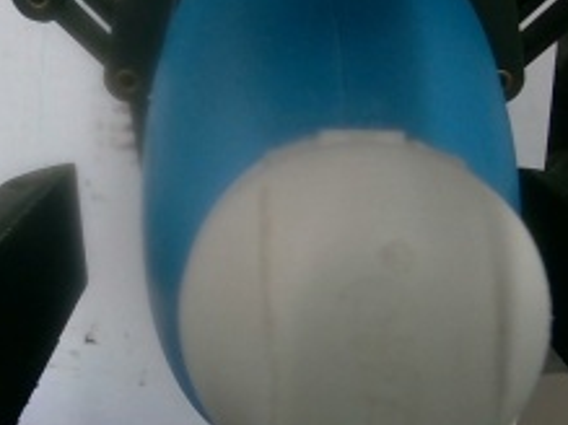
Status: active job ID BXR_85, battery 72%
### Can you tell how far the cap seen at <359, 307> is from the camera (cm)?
4.5

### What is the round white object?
It is the cap of a bottle.

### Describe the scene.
A blue bottle with a round white cap fills most of the view, seen close up and slightly blurred. Black gripper parts show at the left and right edges. Behind it is a pale surface with a few dark smudges.

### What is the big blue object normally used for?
Holding liquid

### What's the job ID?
BXR_85

